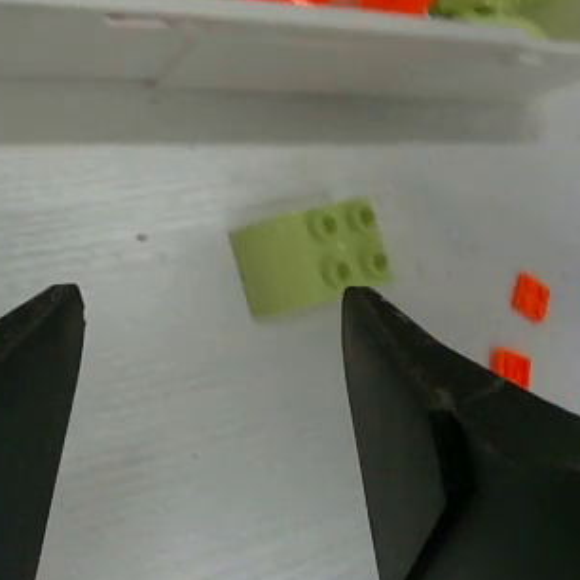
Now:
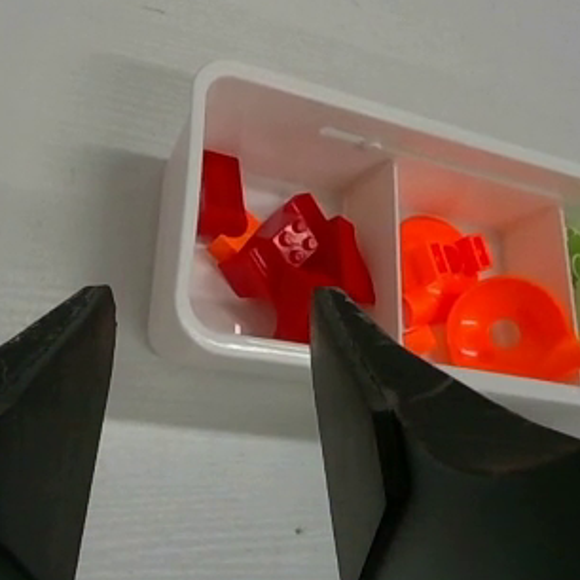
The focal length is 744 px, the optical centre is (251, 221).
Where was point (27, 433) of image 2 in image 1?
on the gripper
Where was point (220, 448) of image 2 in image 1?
[34, 162]
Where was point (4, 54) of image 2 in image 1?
out of view
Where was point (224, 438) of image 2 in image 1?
[36, 151]
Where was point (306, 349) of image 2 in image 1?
out of view
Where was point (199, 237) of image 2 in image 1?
out of view
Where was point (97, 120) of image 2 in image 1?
out of view
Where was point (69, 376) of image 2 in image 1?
on the gripper
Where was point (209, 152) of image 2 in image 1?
out of view
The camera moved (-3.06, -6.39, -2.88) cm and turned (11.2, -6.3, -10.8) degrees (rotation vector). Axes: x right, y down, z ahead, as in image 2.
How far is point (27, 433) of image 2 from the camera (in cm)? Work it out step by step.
In image 1: it moves with the camera, so can't triangulate
Depth by eye ≈ 9.1 cm
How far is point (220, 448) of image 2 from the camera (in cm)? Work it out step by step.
In image 1: (34, 162)
Lens distortion: small
Corrected for the turn = (34, 162) rotated by (-11.2, 6.3, 10.8) degrees = (121, 276)
Shift in y = 276 - 448 = -172 px
Pixels from centre = 276 - 221 = 55 px
Depth = (focal length · move down - pixels from centre · move ahead) / shift = (744 · (-6.39) - 55 · (-2.88)) / (-172) = (-4754.16 - (-158.4)) / (-172) = -4595.76 / (-172) = 26.7 cm
